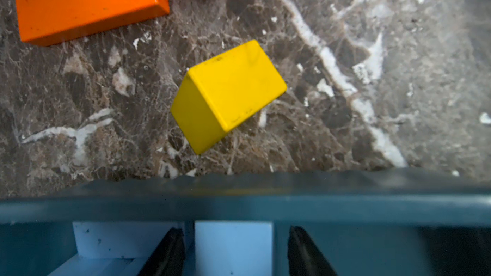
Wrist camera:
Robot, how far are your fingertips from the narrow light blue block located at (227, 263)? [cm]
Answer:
The Euclidean distance from the gripper fingertips to the narrow light blue block located at (227, 263) is 1.0 centimetres.
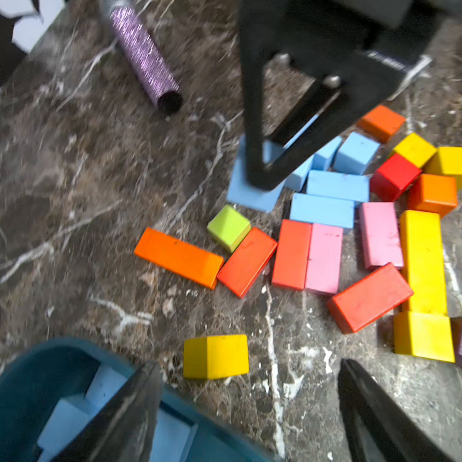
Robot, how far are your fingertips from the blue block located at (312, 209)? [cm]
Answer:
The Euclidean distance from the gripper fingertips to the blue block located at (312, 209) is 18.8 centimetres.
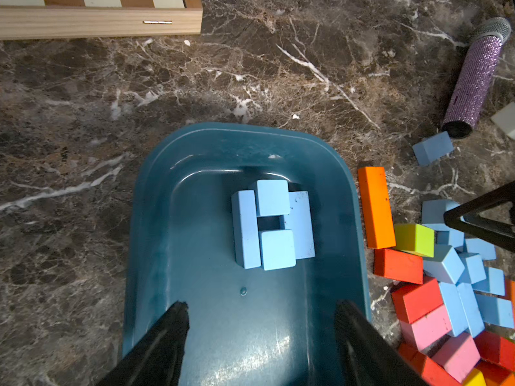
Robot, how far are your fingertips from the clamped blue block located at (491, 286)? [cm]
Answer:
The Euclidean distance from the gripper fingertips to the clamped blue block located at (491, 286) is 34.6 centimetres.
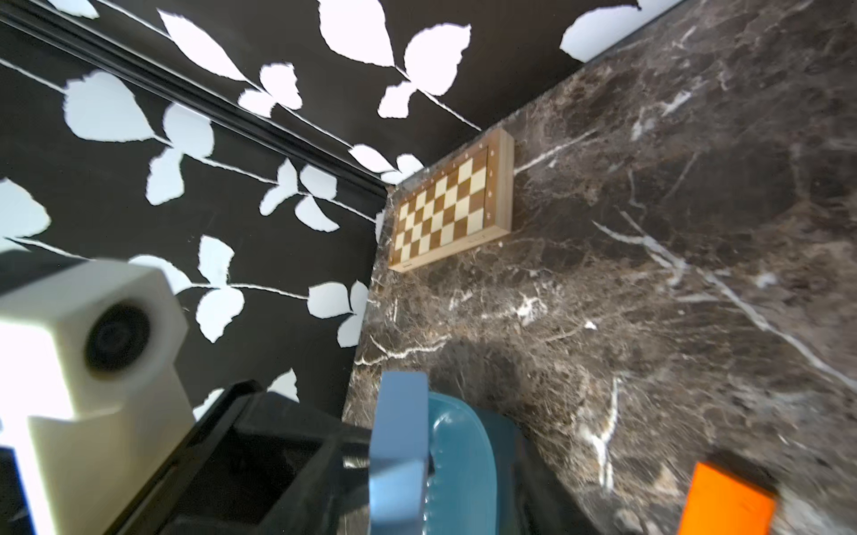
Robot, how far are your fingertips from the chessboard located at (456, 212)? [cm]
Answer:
The Euclidean distance from the gripper fingertips to the chessboard is 31.7 centimetres.
